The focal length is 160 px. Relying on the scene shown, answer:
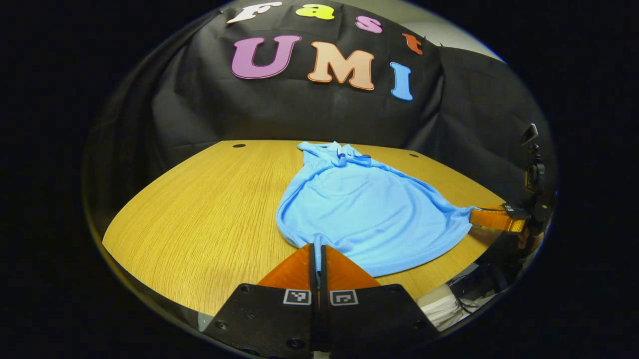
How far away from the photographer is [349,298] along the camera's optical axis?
6.5 centimetres

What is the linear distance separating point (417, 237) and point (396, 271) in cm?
7.6

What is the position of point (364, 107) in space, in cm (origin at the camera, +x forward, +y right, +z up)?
(67.2, 21.6, 41.6)

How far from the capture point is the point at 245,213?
218mm

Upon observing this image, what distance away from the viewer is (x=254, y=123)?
0.634 m

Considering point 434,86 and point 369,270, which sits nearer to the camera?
point 369,270

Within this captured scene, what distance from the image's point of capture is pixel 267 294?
67mm

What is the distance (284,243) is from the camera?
17.8 centimetres

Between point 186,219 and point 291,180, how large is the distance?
22.6 cm

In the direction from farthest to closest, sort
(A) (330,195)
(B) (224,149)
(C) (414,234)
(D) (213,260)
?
(B) (224,149) → (A) (330,195) → (C) (414,234) → (D) (213,260)

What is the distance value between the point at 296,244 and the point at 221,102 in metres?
0.744

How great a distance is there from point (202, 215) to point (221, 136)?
0.606m

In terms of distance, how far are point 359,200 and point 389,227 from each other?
3.37 inches

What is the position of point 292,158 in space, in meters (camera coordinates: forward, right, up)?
(0.469, -0.081, 0.086)

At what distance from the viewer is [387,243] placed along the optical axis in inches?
7.13

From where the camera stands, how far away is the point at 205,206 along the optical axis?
8.36 inches

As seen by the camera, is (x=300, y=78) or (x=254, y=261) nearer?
(x=254, y=261)

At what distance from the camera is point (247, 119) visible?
0.615 meters

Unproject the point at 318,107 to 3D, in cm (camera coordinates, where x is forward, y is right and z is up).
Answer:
(64.7, -0.4, 38.7)

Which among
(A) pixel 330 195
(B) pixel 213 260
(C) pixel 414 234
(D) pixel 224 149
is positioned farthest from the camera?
(D) pixel 224 149

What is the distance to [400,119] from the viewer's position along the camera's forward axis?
725 mm

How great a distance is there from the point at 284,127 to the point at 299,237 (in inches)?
24.68
